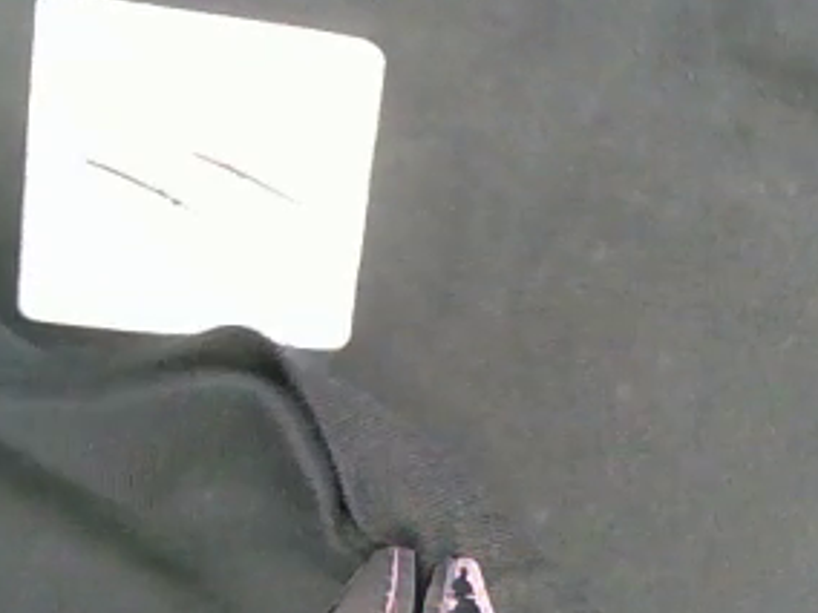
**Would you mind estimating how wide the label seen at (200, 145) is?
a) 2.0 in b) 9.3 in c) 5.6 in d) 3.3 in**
a)

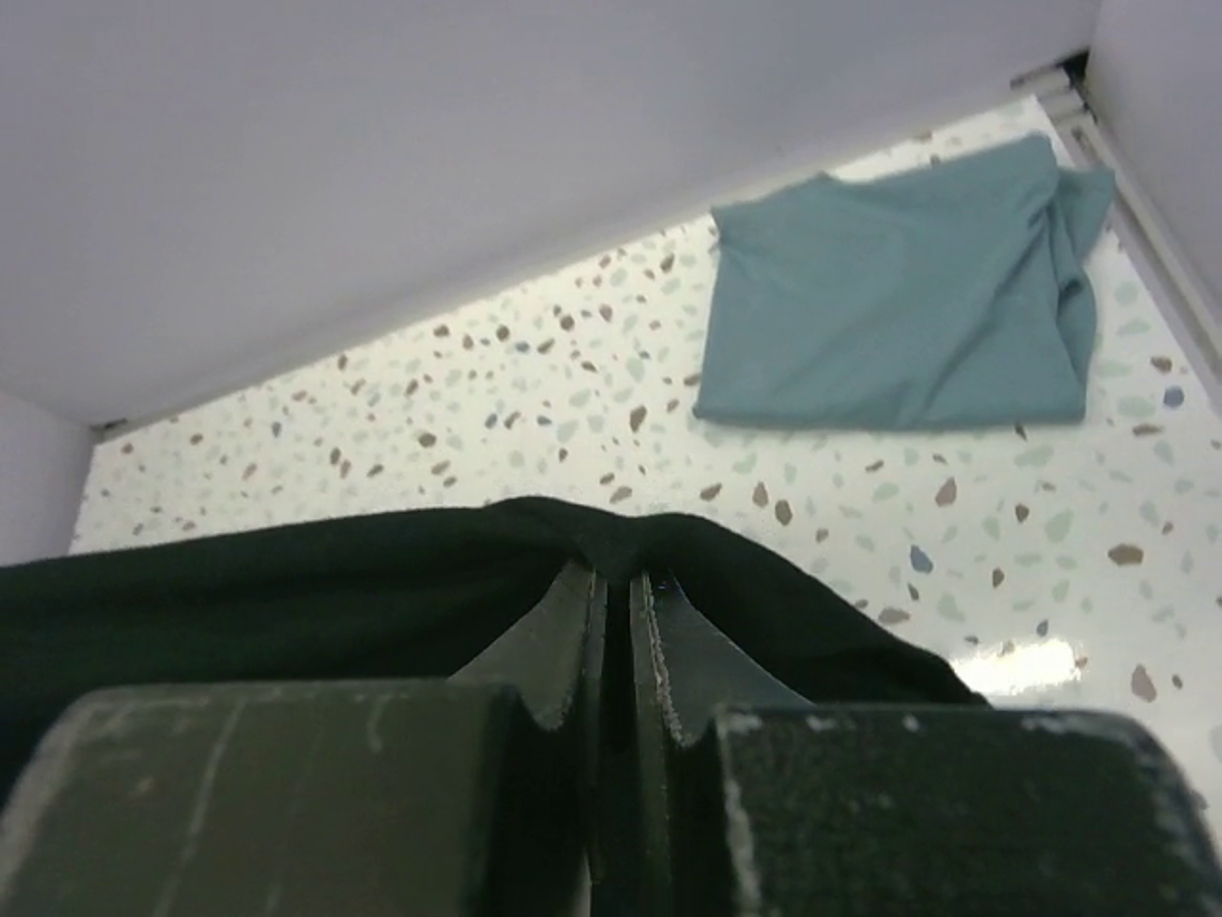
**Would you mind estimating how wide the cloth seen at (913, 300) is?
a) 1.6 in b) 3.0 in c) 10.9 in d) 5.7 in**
c)

